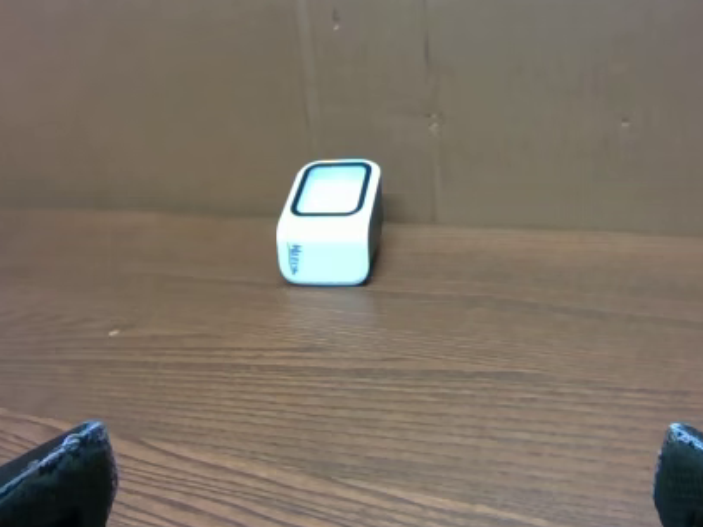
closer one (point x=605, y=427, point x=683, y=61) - Point x=605, y=427.
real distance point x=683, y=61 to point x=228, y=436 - 502 mm.
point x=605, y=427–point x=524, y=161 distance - 326 mm.
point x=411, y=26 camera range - 570 mm.
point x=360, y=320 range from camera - 483 mm.
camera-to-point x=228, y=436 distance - 374 mm.
